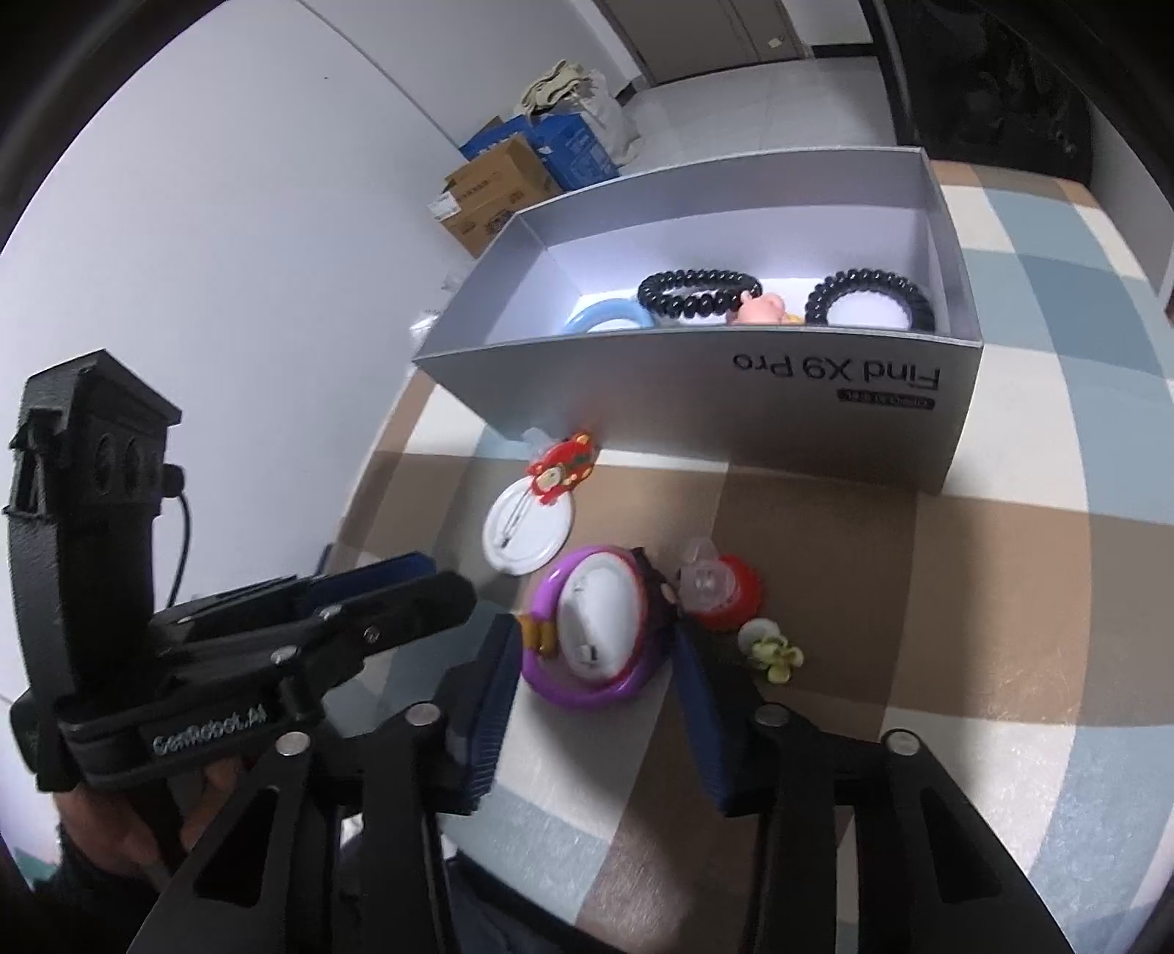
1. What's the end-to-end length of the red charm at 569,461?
2.9 cm
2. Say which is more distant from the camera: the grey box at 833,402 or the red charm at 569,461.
the red charm
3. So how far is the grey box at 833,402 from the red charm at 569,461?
9.9 cm
